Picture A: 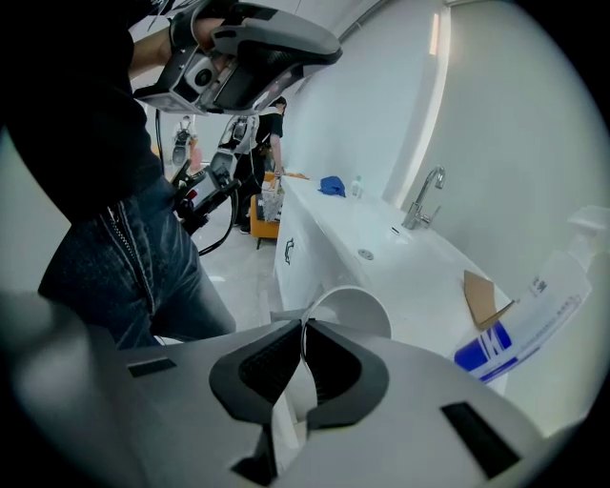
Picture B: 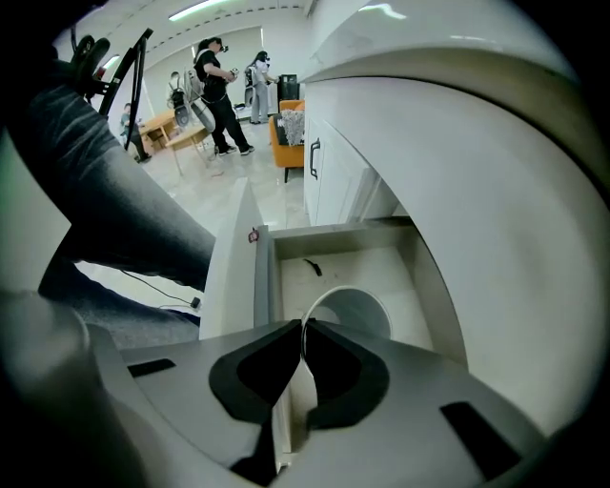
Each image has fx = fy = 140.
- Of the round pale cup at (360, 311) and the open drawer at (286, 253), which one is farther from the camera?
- The open drawer sits farther back.
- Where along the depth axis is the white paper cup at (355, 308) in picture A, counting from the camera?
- I'd say 4.9 inches.
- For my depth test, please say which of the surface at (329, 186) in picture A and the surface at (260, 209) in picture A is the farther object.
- Looks like the surface at (260, 209) in picture A.
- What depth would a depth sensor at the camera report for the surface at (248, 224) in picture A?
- 61.6 inches, roughly.
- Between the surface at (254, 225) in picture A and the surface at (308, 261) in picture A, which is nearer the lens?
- The surface at (308, 261) in picture A is nearer the lens.
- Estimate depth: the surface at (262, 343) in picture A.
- I'd say 2.6 inches.
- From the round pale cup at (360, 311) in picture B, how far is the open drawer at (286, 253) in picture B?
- It comes to 5.1 inches.
